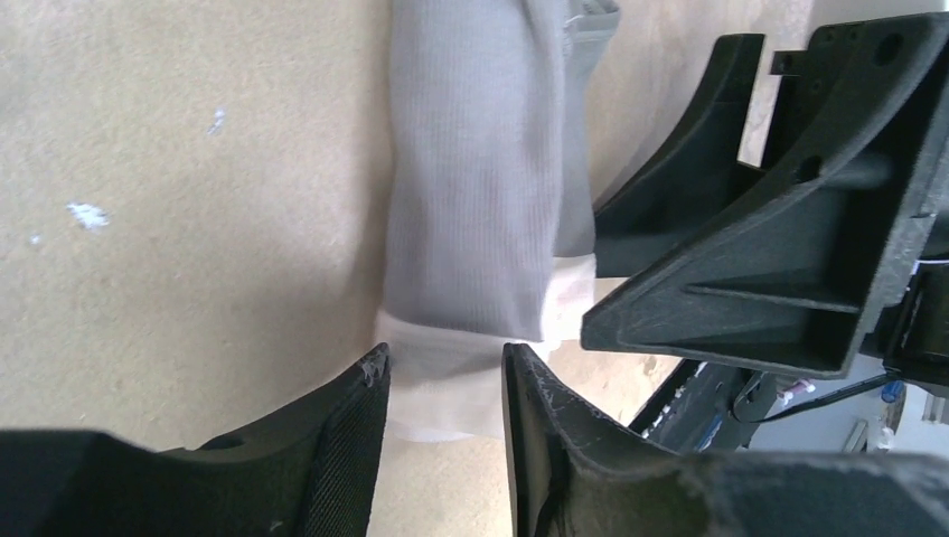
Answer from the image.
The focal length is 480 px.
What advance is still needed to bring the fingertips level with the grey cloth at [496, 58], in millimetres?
68 millimetres ahead.
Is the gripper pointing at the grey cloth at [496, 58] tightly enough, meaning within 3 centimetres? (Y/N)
N
